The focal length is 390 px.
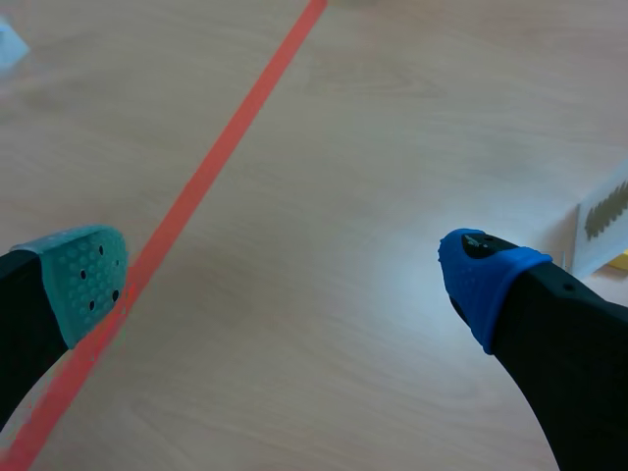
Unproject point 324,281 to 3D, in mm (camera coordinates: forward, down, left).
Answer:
(283, 35, -3)

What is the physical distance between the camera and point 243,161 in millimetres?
337

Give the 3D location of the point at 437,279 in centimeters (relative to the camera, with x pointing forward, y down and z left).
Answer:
(27.6, 3.3, -8.4)

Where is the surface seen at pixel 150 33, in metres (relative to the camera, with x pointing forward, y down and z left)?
(0.425, -0.224, 0.190)

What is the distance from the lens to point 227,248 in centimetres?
30.1

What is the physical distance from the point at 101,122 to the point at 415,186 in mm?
306

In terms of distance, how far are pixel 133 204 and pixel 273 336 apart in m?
0.169

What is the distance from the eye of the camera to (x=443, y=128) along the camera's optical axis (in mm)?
335

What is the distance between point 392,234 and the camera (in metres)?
0.295

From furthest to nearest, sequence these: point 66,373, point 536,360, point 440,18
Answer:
point 440,18, point 66,373, point 536,360

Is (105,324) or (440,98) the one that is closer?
(105,324)

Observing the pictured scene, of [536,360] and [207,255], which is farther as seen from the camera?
[207,255]

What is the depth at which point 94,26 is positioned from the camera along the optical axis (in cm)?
44.0

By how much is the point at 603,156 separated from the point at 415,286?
0.639 ft

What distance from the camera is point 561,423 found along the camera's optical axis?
7.2cm

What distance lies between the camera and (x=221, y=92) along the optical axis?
1.232 ft

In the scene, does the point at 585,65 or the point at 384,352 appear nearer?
the point at 384,352

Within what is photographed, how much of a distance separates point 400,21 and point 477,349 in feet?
1.100

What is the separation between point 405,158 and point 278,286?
0.494ft

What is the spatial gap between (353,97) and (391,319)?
20.9cm

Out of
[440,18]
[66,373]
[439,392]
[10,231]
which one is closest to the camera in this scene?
[439,392]

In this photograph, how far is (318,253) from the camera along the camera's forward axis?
293mm

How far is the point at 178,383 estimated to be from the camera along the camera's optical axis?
260 mm
